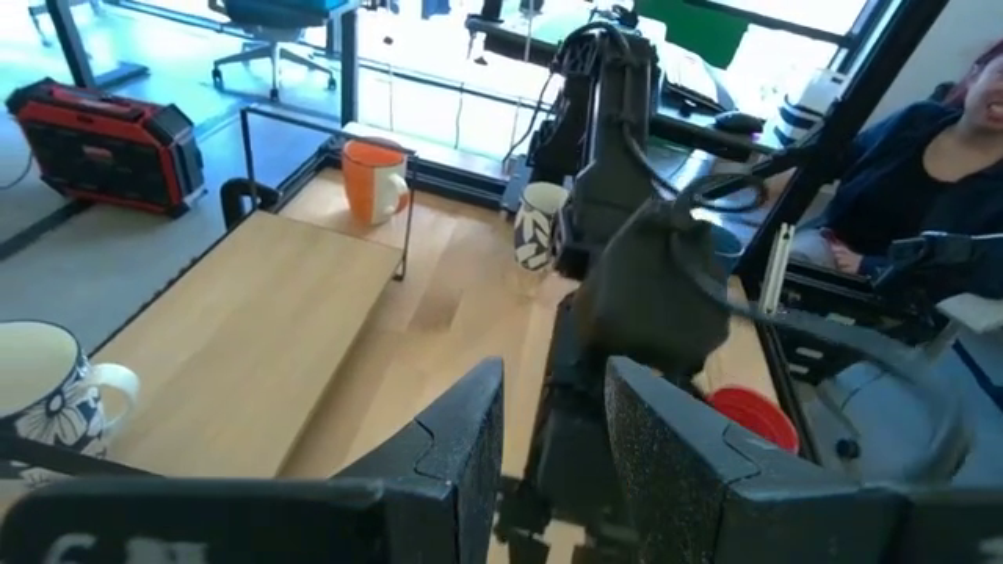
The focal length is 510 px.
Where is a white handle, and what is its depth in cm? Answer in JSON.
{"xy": [113, 376], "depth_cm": 32.3}
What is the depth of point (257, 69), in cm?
308.8
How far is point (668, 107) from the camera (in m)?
1.209
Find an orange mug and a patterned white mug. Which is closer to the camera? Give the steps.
Orange mug: at (373, 165), depth: about 67.0 cm
Patterned white mug: at (50, 381), depth: about 30.3 cm
Compare the depths: 30.3 < 67.0
Answer: patterned white mug
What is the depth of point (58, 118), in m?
1.663
